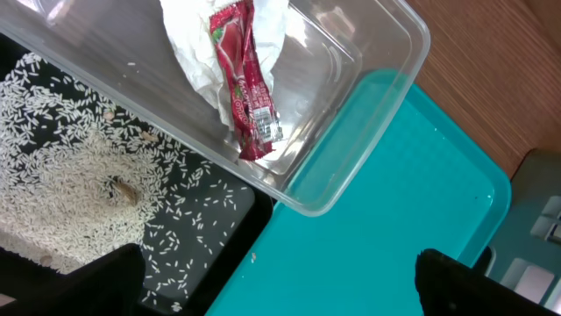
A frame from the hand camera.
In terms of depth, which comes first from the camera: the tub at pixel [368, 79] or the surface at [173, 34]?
the surface at [173, 34]

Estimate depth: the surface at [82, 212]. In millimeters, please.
267 mm

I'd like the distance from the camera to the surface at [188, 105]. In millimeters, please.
281 mm

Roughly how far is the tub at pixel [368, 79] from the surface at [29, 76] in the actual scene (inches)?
12.7 in

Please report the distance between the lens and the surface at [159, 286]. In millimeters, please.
298 mm

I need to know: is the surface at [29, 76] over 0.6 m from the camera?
no

